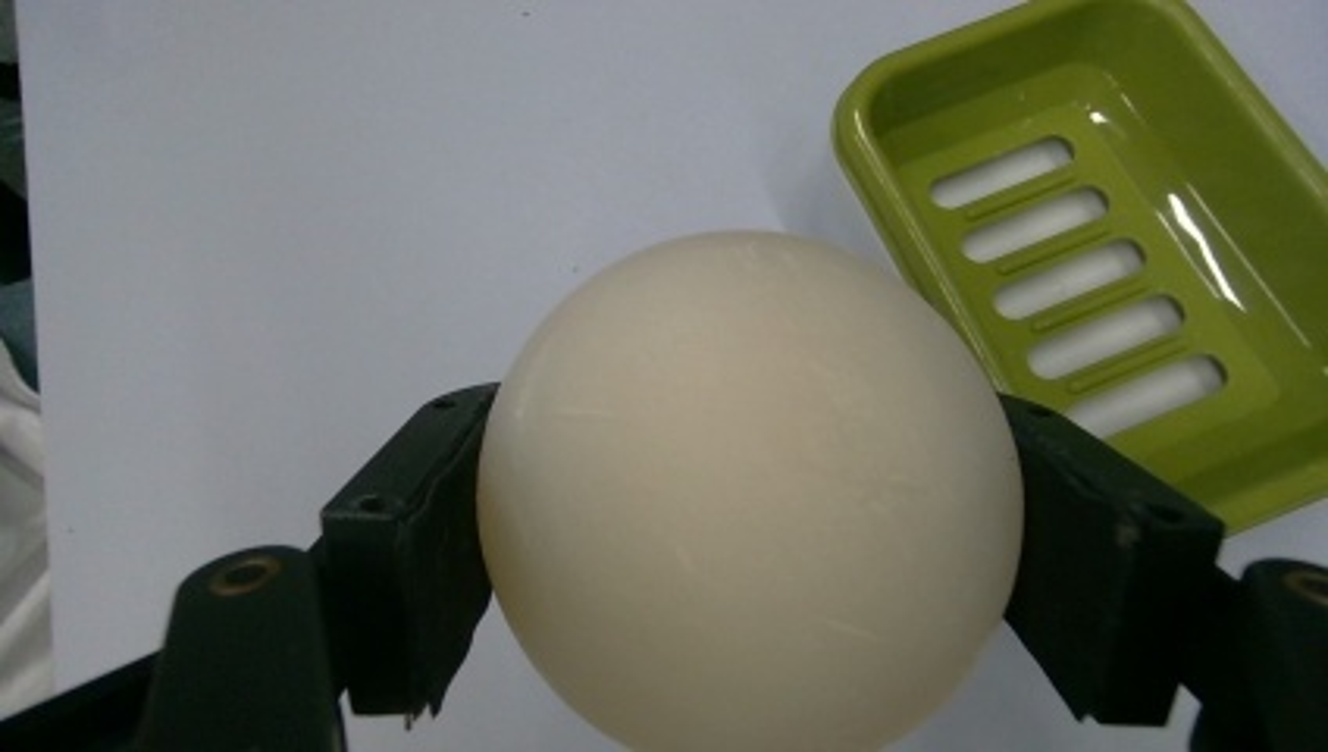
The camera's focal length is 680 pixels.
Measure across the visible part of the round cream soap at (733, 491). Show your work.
Actual size: about 6.3 cm
Endpoints: (480, 491), (1019, 491)
Size in pixels = 1019 - 480 = 539 px
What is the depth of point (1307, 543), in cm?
15.9
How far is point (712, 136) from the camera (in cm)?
20.6
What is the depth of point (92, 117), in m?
0.23
